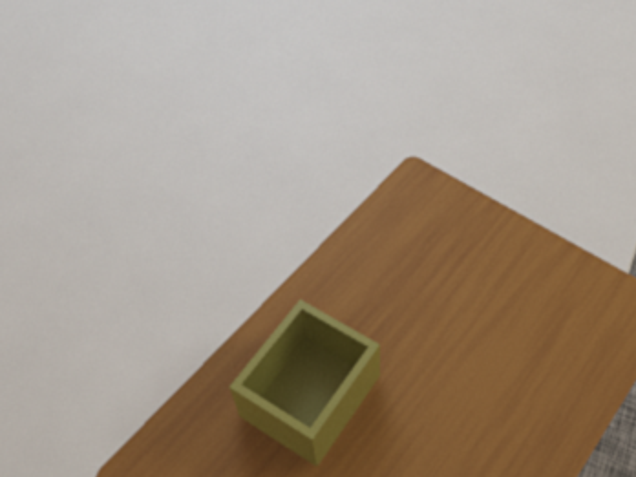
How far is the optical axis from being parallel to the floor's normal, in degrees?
36 degrees

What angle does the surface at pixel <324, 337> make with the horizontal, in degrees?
89 degrees

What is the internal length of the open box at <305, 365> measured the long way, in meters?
0.064 m

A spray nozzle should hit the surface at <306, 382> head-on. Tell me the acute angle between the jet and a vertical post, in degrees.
0 degrees

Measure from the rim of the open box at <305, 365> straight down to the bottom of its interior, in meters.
0.040 m

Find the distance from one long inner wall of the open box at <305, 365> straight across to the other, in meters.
0.053 m

